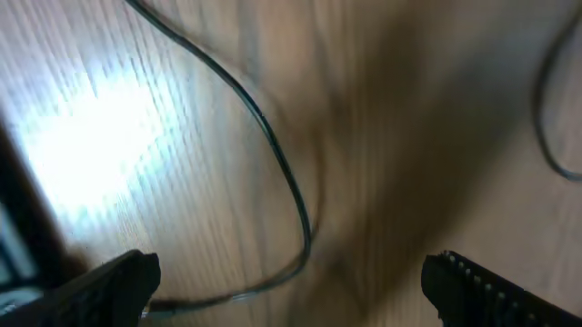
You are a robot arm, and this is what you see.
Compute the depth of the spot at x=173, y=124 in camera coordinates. 18.3 cm
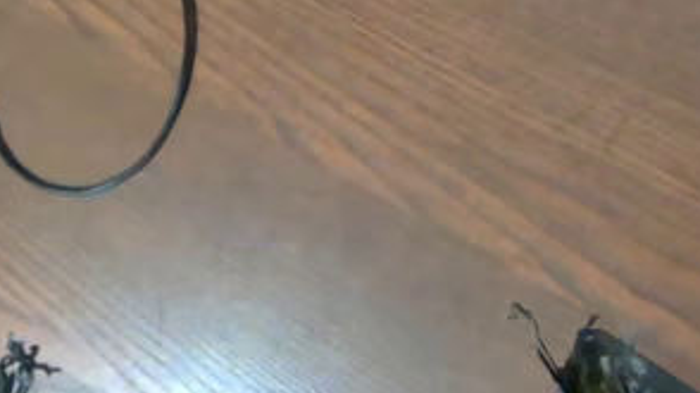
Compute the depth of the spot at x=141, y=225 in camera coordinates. 49.0 cm
